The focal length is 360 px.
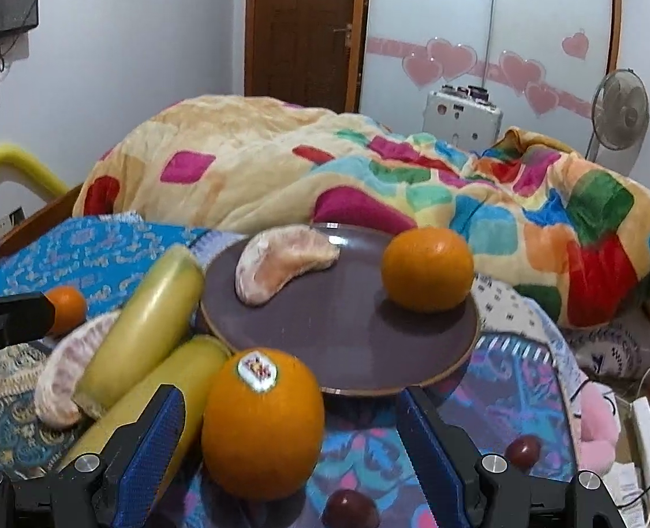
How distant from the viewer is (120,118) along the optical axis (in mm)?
1458

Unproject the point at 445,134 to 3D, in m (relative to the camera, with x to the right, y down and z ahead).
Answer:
(0.584, -0.625, 1.568)

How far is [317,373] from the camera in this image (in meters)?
0.190

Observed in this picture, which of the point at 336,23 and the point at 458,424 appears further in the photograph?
the point at 336,23

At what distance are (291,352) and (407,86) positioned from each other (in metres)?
1.993

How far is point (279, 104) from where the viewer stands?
3.246 ft

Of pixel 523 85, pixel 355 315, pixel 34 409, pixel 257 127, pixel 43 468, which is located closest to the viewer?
pixel 43 468

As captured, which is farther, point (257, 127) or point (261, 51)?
point (261, 51)

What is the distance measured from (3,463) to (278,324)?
194mm

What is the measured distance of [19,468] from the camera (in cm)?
10.9

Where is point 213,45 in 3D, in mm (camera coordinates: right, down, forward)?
(-740, -1590, 2124)

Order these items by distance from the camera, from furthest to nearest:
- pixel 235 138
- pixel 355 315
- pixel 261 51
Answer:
pixel 261 51
pixel 235 138
pixel 355 315

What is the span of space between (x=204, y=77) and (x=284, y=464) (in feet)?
8.419

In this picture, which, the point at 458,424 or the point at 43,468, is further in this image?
the point at 458,424

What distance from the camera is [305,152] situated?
637mm

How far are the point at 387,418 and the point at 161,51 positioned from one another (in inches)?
84.60

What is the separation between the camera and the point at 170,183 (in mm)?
564

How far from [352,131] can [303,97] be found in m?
1.896

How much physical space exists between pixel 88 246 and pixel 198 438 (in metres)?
0.255

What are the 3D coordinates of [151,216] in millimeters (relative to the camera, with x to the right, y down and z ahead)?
(-293, -88, 556)

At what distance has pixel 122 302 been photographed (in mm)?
238

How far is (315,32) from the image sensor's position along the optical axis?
7.348ft

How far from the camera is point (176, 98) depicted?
189.4 cm
